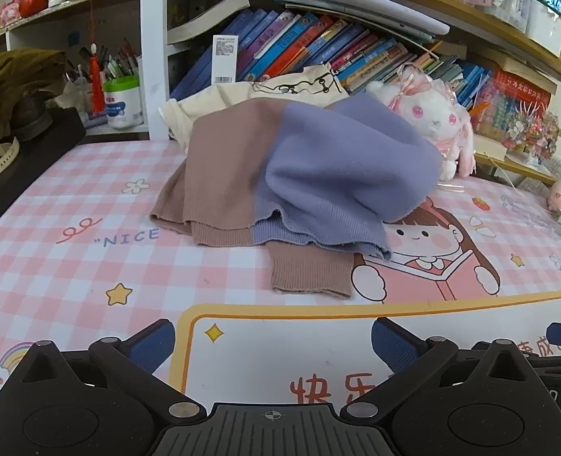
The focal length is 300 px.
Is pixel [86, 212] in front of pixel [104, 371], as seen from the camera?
Nope.
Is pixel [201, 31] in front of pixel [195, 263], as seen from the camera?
Nope.
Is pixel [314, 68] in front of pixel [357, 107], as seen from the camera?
Nope.
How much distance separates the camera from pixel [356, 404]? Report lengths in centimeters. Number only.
5.8
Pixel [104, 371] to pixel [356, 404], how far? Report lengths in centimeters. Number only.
6.6
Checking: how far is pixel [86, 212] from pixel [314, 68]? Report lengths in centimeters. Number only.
42.7
